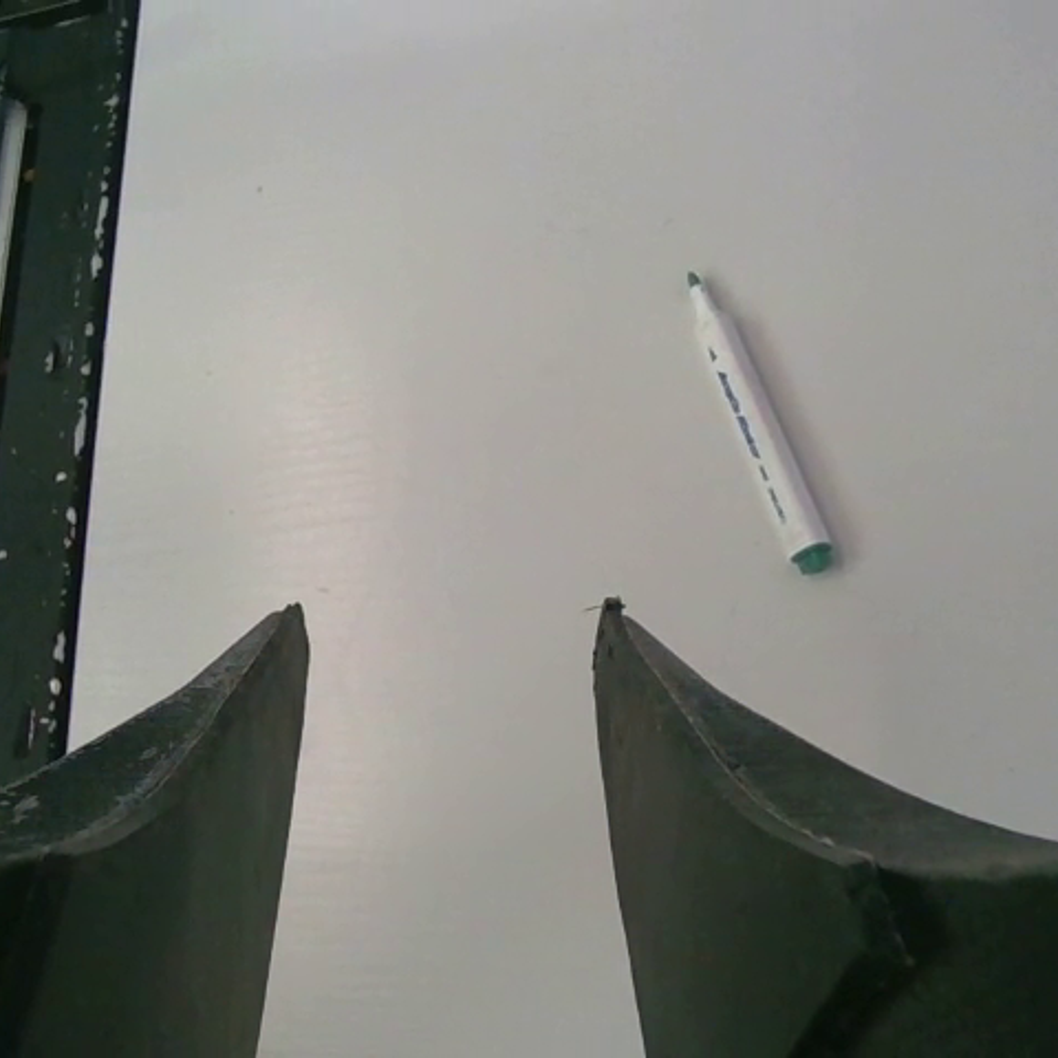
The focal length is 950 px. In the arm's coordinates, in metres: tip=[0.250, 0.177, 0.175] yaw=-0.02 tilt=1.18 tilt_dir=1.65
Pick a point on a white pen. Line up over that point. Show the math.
White pen: at (721, 347)
Going straight down, the gripper lands at: (579, 719)
Gap right in the picture ≈ 0.053 m
Gap up in the picture ≈ 0.120 m
Picture right, in the arm's axes = (cos(yaw), sin(yaw)) = (cos(-0.02), sin(-0.02)) = (1.000, -0.020)
Picture up, in the arm's axes = (-sin(yaw), cos(yaw)) = (0.020, 1.000)
Move = gap right · picture right + gap up · picture up = 0.053 · (1.000, -0.020) + 0.120 · (0.020, 1.000) = (0.055, 0.119) m
Goal = tip + move = (0.250, 0.177) + (0.055, 0.119) = (0.305, 0.296) m
Distance to move = √(0.055² + 0.119²) = 0.131 m
Lined up before the move (within 0.02 m)? 0.131 ≥ 0.02, so no
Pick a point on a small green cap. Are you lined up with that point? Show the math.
Small green cap: at (812, 560)
Going straight down, the gripper lands at: (579, 719)
Gap right in the picture ≈ 0.074 m
Gap up in the picture ≈ 0.046 m
Picture right, in the arm's axes = (cos(yaw), sin(yaw)) = (cos(-0.02), sin(-0.02)) = (1.000, -0.020)
Picture up, in the arm's axes = (-sin(yaw), cos(yaw)) = (0.020, 1.000)
Move = gap right · picture right + gap up · picture up = 0.074 · (1.000, -0.020) + 0.046 · (0.020, 1.000) = (0.075, 0.045) m
Goal = tip + move = (0.250, 0.177) + (0.075, 0.045) = (0.325, 0.222) m
Distance to move = √(0.075² + 0.045²) = 0.087 m
Lined up (within 0.02 m)? 0.087 ≥ 0.02, so no
